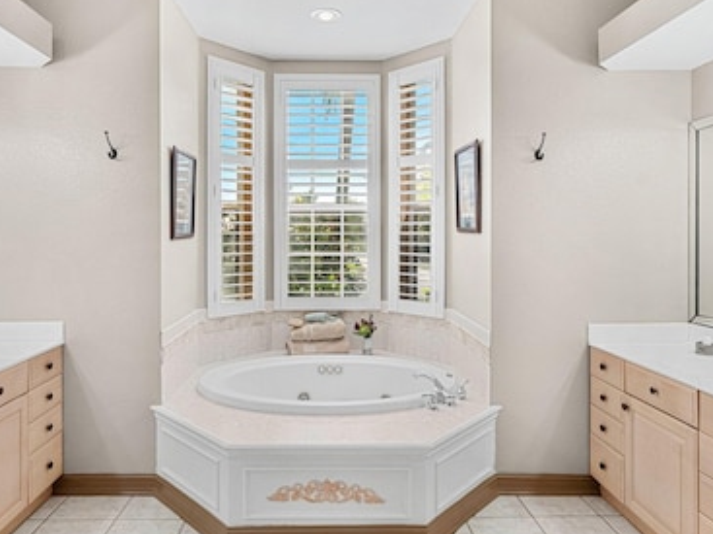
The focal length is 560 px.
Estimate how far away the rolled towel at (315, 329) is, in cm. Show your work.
Opposite edges: (289, 333), (347, 328)
Real size: about 38.7 cm
Size in pixels = sqrt((347 - 289)^2 + (333 - 328)^2) = 58 px
Distance = focal length * real size / size in pixels = 560 * 38.7 / 58 = 373.7 cm
